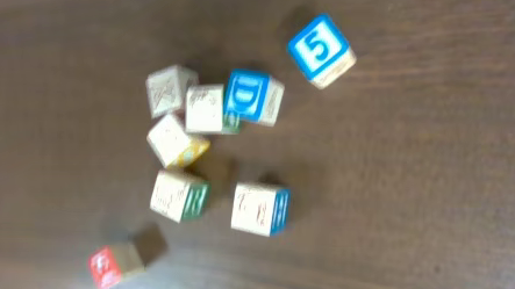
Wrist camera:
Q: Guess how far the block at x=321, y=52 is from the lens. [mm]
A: Approximately 239 mm
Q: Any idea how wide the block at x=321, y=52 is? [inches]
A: Approximately 1.3 in
